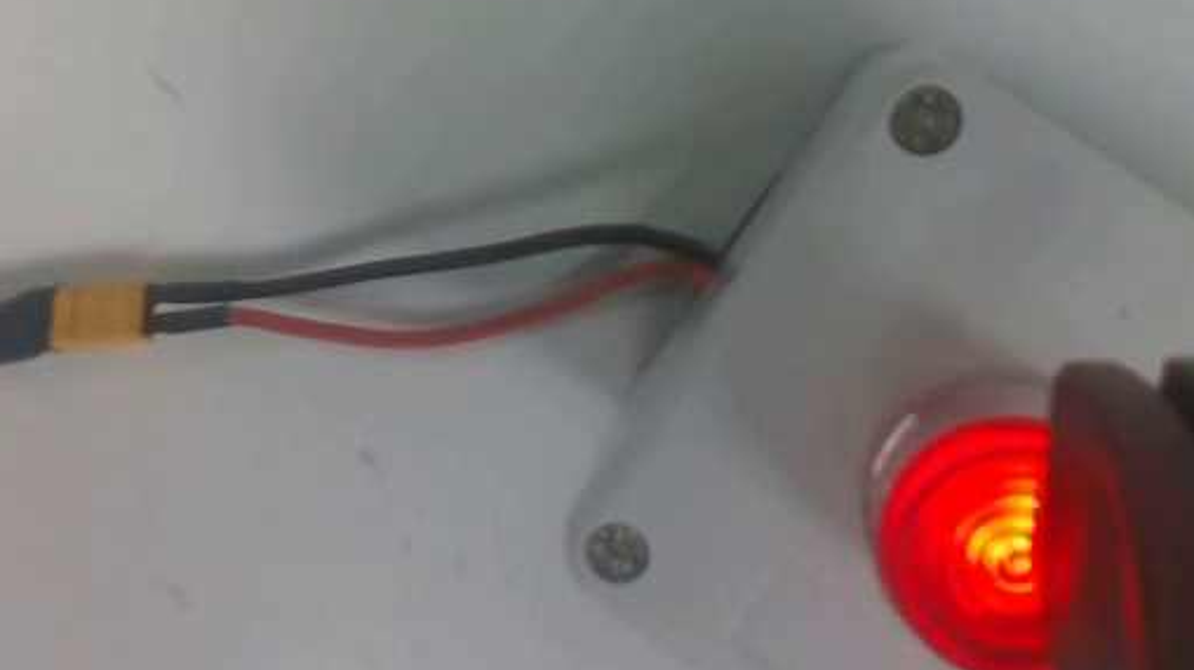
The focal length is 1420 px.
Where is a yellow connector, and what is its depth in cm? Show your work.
Position in the image: (104, 316)
Edge pixels: (52, 317), (142, 317)
Size in pixels = 142 − 52 = 90 px
True size ≈ 1.5 cm
Distance = focal length × true size ÷ size in pixels = 1420 × 1.5 ÷ 90 = 23.7 cm
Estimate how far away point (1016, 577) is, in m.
0.147
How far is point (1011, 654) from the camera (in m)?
0.148
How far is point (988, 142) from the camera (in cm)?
15.3
